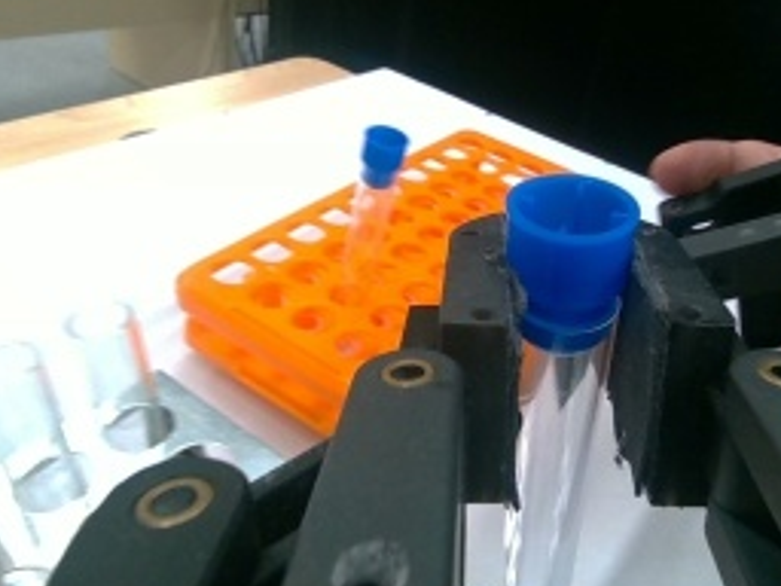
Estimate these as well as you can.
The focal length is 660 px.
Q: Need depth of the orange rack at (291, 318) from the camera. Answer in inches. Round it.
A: around 10 in
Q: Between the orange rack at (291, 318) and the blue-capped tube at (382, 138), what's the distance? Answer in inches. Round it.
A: around 3 in
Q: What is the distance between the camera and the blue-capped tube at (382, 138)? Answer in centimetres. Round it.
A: around 24 cm
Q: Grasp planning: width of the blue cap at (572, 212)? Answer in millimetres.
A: around 17 mm
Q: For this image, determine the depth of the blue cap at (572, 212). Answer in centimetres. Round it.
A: around 11 cm
